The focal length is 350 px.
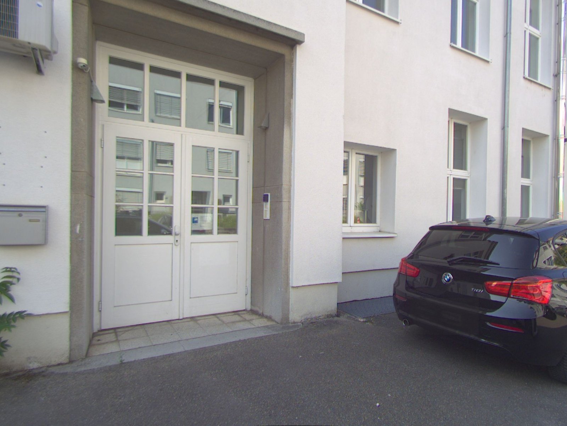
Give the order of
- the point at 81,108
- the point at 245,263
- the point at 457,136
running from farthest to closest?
the point at 457,136 → the point at 245,263 → the point at 81,108

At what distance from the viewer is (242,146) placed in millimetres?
4979

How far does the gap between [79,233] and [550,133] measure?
1072 centimetres

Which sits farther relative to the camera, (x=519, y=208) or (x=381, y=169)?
(x=519, y=208)

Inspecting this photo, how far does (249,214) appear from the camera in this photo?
16.6 feet

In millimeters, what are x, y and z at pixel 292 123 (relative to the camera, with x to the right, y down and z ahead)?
(121, -1089, 4442)

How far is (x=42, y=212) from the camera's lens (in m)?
3.16

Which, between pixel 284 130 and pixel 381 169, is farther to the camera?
pixel 381 169

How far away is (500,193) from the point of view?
765 centimetres

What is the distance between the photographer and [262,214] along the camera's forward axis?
478cm

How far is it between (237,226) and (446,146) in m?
5.12

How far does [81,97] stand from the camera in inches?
146

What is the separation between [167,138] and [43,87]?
1.48 metres

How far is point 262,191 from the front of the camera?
4.74 m

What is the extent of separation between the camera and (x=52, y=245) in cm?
316

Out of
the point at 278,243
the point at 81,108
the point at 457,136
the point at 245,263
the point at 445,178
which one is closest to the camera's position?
the point at 81,108

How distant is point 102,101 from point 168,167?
1.00 meters

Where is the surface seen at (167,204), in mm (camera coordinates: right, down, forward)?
(-1473, -102, 4494)

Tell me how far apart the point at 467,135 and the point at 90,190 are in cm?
754

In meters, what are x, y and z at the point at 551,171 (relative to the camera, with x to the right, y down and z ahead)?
(7.08, -1.04, 8.95)

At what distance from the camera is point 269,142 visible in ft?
15.1

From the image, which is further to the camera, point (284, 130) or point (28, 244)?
point (284, 130)

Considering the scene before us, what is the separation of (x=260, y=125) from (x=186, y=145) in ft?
3.34
